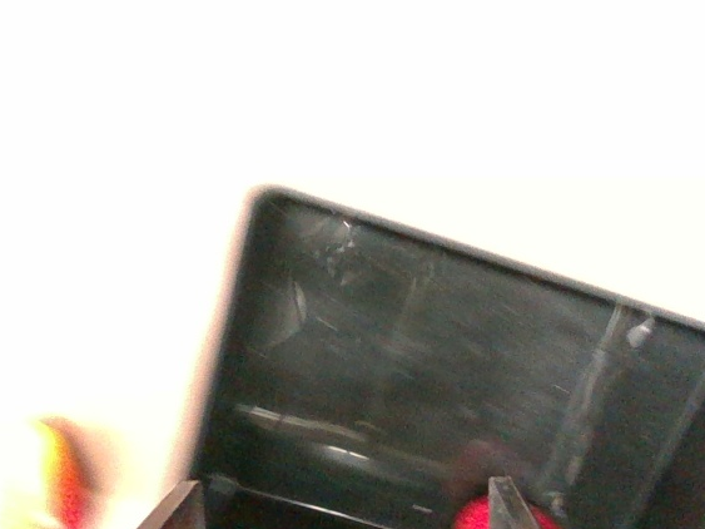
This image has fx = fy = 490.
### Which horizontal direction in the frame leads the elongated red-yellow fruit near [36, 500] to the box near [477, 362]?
right

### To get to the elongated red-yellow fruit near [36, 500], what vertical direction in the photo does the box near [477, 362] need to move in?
down

